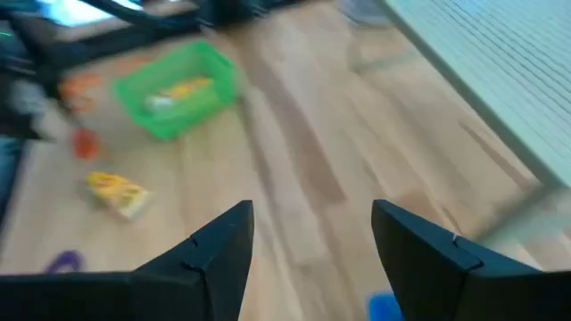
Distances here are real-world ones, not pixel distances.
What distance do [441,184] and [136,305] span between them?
0.34 m

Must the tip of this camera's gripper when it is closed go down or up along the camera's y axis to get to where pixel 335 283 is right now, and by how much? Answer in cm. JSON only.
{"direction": "down", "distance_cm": 10.1}

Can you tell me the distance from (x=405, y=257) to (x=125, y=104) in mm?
406

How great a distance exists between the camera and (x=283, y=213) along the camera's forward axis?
326mm

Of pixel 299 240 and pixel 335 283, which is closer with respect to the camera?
pixel 335 283

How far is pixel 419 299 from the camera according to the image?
0.247 ft

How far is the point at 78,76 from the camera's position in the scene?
1.747 ft

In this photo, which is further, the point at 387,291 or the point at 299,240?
the point at 299,240

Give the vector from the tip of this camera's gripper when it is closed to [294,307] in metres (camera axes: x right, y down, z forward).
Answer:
(-0.007, 0.119, 0.159)

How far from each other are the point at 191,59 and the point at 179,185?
0.711 ft

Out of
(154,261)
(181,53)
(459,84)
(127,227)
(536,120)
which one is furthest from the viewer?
(181,53)

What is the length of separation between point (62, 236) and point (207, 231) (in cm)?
36.8

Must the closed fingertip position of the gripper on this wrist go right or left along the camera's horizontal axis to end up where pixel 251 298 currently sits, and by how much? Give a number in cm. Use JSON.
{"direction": "left", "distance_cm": 4.9}

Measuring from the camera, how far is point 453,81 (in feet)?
0.78

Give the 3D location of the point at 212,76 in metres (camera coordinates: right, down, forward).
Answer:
(-0.129, -0.136, 0.472)

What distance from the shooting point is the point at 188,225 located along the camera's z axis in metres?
0.33

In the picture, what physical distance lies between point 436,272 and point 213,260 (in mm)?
52

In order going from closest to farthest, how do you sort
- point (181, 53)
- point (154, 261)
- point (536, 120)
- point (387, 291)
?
1. point (154, 261)
2. point (536, 120)
3. point (387, 291)
4. point (181, 53)

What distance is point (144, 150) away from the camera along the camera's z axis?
407 millimetres

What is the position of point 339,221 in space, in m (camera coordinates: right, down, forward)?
(0.052, 0.067, 0.313)

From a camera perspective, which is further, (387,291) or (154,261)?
(387,291)

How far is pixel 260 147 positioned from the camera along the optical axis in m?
0.39

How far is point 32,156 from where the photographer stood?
1.386 ft

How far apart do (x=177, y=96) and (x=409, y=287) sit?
0.42 m

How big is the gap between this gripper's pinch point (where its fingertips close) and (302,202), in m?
0.22

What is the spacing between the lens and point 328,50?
1.631ft

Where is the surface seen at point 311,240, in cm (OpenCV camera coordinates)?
(2.1, 8.5, 30.4)
